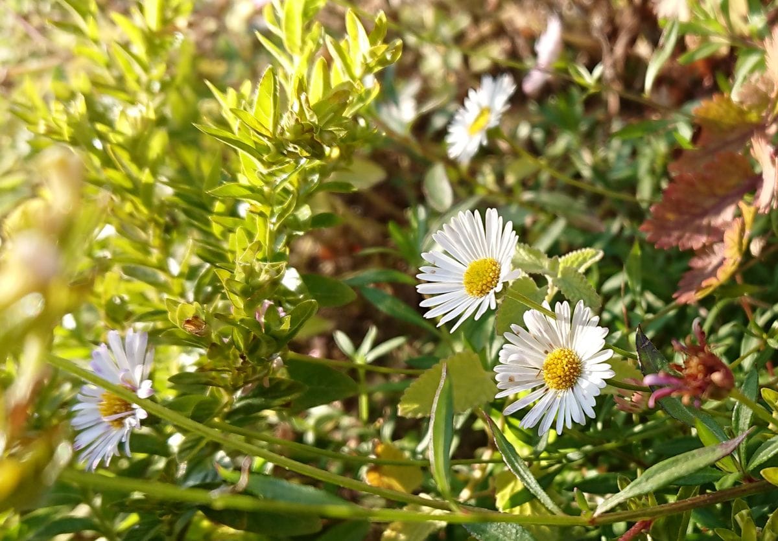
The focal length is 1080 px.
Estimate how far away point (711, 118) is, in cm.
24.7
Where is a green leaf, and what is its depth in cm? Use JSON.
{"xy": [670, 471], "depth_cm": 18.4}
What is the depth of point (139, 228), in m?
0.268
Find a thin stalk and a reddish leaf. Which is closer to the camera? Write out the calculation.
Thin stalk: pixel (236, 442), depth ≈ 18.2 cm
Reddish leaf: pixel (700, 203), depth ≈ 24.5 cm
Compare the depths: 18.2 < 24.5
Closer to the camera: thin stalk
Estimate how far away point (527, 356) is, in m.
0.208
